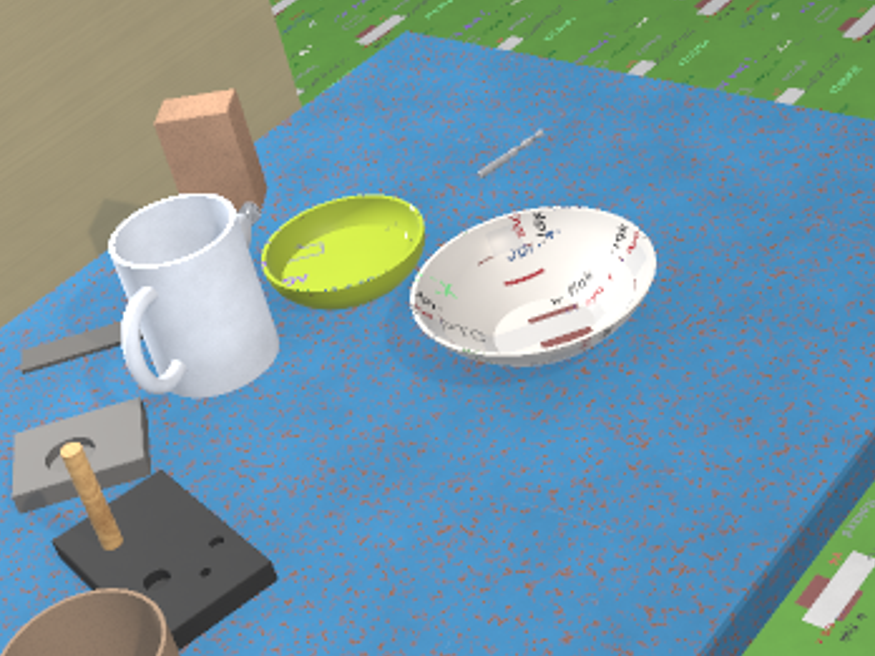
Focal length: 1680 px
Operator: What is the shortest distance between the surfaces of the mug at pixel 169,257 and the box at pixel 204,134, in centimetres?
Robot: around 12.0cm
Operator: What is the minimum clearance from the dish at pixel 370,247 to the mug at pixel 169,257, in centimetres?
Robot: around 1.4cm
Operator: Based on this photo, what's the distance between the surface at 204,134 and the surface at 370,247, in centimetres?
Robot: around 14.1cm
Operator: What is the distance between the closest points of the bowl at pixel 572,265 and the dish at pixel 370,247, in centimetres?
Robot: around 3.6cm
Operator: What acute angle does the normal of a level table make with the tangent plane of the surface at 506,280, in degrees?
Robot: around 51°
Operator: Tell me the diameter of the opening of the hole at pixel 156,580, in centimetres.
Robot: around 1.4cm
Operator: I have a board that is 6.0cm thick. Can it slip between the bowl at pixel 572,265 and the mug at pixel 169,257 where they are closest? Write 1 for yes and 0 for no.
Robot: 1
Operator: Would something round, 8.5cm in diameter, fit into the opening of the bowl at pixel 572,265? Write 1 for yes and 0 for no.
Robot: 1
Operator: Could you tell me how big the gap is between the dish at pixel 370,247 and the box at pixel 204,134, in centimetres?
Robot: around 6.1cm
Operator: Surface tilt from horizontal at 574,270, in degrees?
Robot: around 39°
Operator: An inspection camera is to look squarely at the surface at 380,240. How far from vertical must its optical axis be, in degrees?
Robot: around 0°
